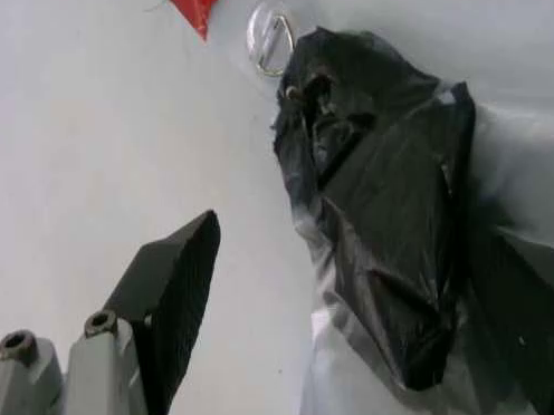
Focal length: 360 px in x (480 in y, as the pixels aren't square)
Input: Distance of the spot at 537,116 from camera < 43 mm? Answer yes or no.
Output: No
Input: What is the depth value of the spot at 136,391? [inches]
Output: 3.4 in
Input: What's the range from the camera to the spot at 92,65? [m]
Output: 0.239 m
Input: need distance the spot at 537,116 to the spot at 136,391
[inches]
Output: 4.9 in
